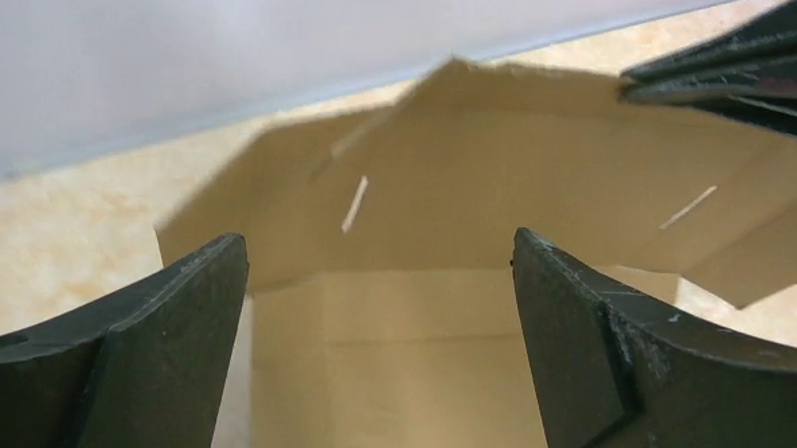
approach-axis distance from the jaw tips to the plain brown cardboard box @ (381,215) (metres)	0.114
